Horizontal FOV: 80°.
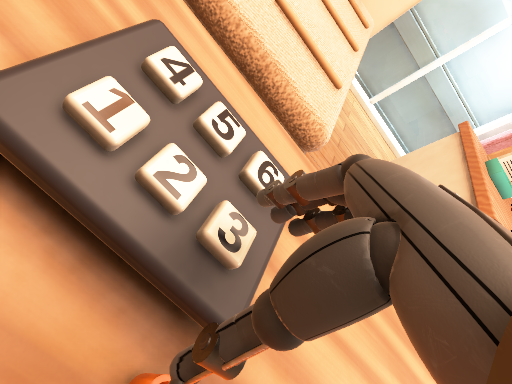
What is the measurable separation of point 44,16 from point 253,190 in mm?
185

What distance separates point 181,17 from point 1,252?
0.265 meters

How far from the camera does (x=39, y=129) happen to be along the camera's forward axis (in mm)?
148

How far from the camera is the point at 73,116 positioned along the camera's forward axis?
15.9 cm

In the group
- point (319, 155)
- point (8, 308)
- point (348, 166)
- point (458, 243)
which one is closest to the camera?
point (458, 243)

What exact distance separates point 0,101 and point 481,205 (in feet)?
5.536

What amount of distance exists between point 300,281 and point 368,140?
2.947 m

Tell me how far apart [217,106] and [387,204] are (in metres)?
0.173

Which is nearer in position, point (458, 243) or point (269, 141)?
point (458, 243)

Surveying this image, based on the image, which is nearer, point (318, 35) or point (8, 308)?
point (8, 308)

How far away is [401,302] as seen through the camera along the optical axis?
0.217ft

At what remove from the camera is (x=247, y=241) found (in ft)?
0.661

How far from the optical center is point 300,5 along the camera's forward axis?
1.082m

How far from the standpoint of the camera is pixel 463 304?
5.5cm

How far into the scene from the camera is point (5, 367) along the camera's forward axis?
0.135m

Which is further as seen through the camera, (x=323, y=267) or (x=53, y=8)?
(x=53, y=8)

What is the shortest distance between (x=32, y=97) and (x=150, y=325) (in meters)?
0.138

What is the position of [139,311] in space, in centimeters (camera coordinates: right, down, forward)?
(-6.9, 7.1, 18.2)

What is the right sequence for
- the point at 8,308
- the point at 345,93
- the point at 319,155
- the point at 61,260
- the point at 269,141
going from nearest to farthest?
the point at 8,308
the point at 61,260
the point at 269,141
the point at 345,93
the point at 319,155

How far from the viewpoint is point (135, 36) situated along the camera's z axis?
0.697 ft

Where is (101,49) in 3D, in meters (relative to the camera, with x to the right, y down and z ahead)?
(-0.095, -0.088, 0.189)

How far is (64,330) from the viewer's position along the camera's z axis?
154 millimetres

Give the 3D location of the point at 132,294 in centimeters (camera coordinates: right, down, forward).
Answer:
(-7.3, 6.1, 18.3)
